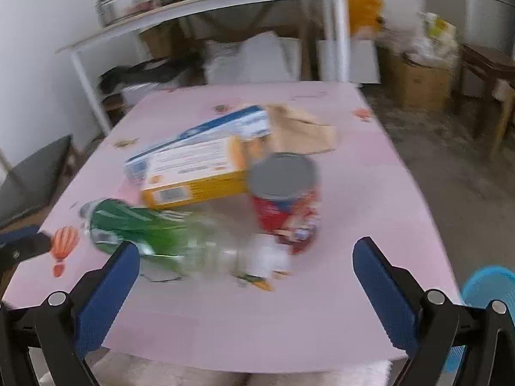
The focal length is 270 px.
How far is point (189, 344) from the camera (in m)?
0.20
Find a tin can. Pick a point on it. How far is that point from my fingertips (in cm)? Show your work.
Where the fingertips would meet: pixel (246, 243), depth ~ 12.9 cm
Tin can: pixel (281, 183), depth ~ 22.2 cm
Ahead = object depth - fingertip depth = 22.2 - 12.9 = 9.3 cm
Right of the fingertips ~ 3.0 cm
Down from the fingertips ~ -2.5 cm
Total distance = sqrt(ahead**2 + right**2 + down**2) = sqrt(9.3**2 + 3.0**2 + (-2.5)**2) = 10.1 cm
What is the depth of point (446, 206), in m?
0.77
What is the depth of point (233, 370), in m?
0.18
